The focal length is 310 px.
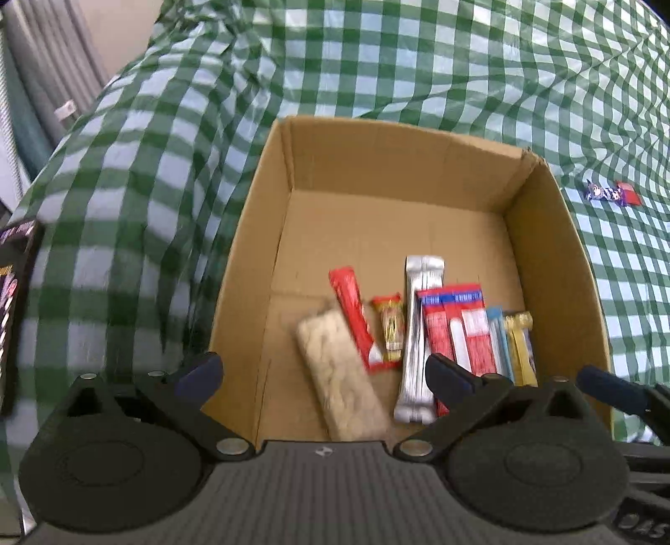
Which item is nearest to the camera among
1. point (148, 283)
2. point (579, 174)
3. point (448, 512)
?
point (448, 512)

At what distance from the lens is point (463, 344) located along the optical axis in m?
0.24

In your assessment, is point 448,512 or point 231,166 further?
point 231,166

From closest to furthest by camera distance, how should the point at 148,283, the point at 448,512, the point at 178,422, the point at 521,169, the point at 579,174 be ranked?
1. the point at 448,512
2. the point at 178,422
3. the point at 148,283
4. the point at 521,169
5. the point at 579,174

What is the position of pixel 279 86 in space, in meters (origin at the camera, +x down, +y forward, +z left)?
(-0.311, 0.429, 0.075)

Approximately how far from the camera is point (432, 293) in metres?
0.27

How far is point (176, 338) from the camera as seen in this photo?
0.837 ft

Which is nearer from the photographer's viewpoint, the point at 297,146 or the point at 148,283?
the point at 148,283

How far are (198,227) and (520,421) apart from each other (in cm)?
32.0

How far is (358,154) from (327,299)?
0.15 metres

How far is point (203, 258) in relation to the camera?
1.047ft

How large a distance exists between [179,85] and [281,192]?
0.19m

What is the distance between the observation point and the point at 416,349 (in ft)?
0.83

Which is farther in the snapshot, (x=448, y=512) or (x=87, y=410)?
(x=87, y=410)

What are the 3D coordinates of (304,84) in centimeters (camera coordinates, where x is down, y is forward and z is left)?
(-32.0, 43.9, 3.5)

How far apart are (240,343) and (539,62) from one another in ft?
1.92

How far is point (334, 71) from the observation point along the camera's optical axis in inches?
16.71

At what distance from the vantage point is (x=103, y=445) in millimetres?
48

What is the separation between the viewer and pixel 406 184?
324 millimetres

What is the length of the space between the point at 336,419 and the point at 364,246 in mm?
174

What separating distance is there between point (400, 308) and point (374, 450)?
22.8cm

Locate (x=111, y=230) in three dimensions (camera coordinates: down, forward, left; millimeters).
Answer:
(-38, 199, 166)

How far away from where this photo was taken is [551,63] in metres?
0.31
